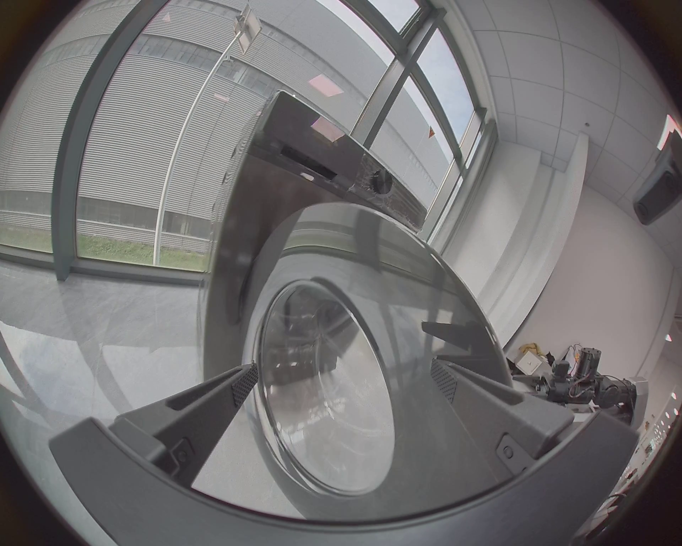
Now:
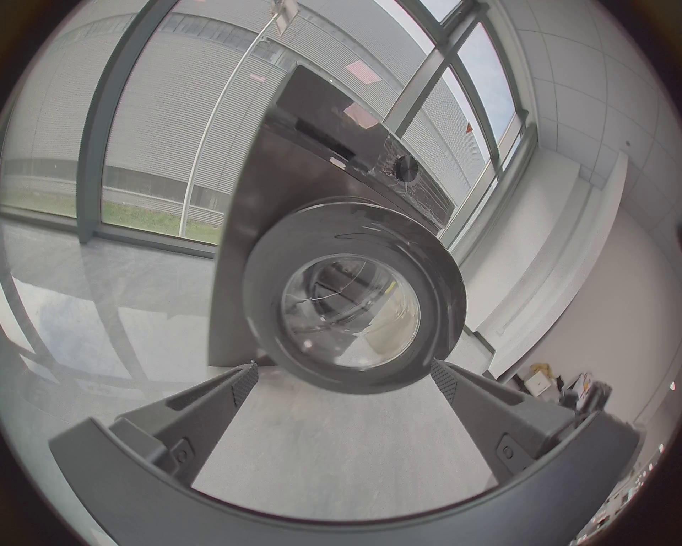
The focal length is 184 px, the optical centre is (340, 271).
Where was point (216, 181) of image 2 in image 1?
[186, 205]
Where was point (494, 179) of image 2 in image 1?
[460, 178]
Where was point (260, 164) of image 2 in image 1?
[246, 189]
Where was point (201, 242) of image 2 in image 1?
[178, 269]
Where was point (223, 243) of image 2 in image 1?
[214, 269]
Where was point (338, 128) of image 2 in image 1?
[319, 150]
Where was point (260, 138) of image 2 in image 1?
[246, 164]
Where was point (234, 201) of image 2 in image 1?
[223, 227]
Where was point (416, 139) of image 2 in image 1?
[383, 149]
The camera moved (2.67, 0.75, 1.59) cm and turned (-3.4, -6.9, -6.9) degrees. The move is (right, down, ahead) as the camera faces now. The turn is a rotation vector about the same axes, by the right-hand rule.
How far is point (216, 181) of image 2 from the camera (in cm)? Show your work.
Match in image 1: (186, 205)
Lens distortion: too large to triangulate
Estimated depth ≈ 78.0 cm
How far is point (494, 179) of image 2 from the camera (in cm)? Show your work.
Match in image 1: (460, 178)
Lens distortion: too large to triangulate
Estimated depth ≈ 165.9 cm
